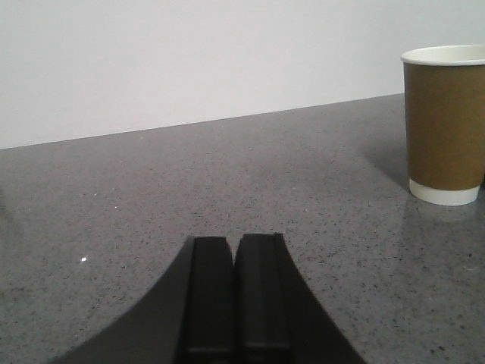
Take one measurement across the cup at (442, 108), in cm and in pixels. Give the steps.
Actual span ≈ 14.7 cm
Endpoints: (442, 46), (442, 204)
Apparent span = 204 - 46 = 158 px
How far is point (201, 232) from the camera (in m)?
0.343
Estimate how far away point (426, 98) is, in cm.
31.6
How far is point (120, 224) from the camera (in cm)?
37.1
